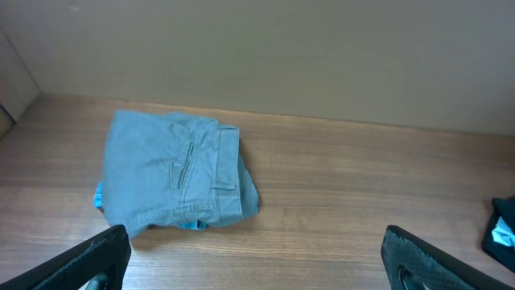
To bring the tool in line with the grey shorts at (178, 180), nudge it left.
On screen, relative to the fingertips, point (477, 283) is lower.
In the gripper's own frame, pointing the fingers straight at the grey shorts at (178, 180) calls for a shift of 0.142 meters to the left and 0.188 meters down.
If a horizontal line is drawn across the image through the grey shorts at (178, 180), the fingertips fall below it.
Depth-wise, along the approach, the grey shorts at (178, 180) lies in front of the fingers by 0.317 meters.
